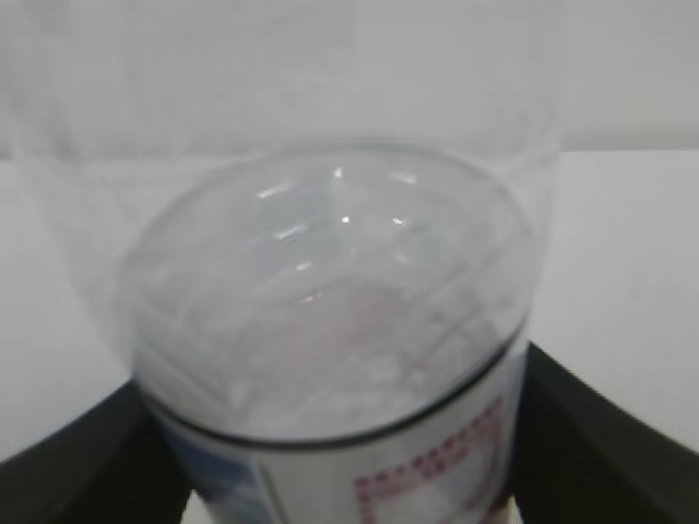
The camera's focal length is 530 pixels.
Q: Range to the point at (569, 174)?
A: Estimated at 12.1 inches.
Q: Which is closer: the point at (566, 166), the point at (565, 242)?
A: That would be the point at (565, 242).
Q: How far do you reckon the point at (569, 174) is from the point at (482, 39)?
A: It's about 3.6 inches.
